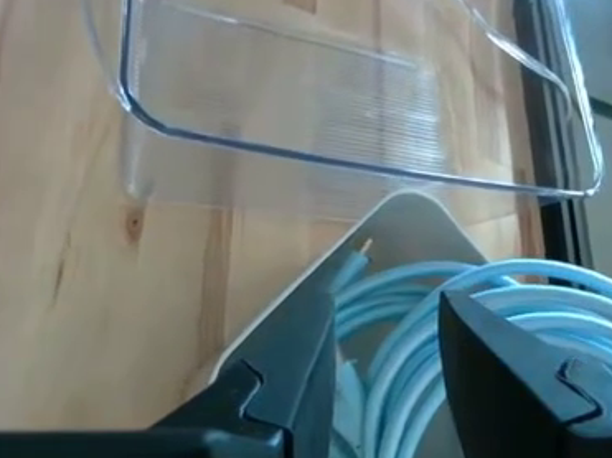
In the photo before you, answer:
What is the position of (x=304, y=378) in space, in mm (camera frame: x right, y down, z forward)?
(0, 19, 71)

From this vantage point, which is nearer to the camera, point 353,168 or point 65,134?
point 65,134

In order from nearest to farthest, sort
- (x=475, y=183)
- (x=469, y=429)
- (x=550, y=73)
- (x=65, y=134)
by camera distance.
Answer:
1. (x=469, y=429)
2. (x=65, y=134)
3. (x=475, y=183)
4. (x=550, y=73)

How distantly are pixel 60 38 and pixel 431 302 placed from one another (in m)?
0.223

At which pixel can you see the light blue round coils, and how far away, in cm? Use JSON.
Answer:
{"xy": [568, 318], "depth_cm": 19.6}

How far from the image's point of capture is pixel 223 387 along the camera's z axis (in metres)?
0.069

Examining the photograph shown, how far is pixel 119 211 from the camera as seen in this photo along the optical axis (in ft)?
0.865

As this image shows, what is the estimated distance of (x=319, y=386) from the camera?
0.075 m

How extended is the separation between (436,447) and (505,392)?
0.209m

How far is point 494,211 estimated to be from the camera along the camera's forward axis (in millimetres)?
363

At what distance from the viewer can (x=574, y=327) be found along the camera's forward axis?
0.195 meters

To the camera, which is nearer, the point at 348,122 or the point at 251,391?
the point at 251,391

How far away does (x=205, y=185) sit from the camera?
28.5 cm

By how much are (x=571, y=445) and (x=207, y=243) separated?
232mm

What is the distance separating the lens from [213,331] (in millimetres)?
263

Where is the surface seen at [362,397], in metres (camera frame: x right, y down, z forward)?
(0.023, 0.069, 0.219)

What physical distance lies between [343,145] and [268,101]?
52mm

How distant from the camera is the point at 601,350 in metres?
0.195
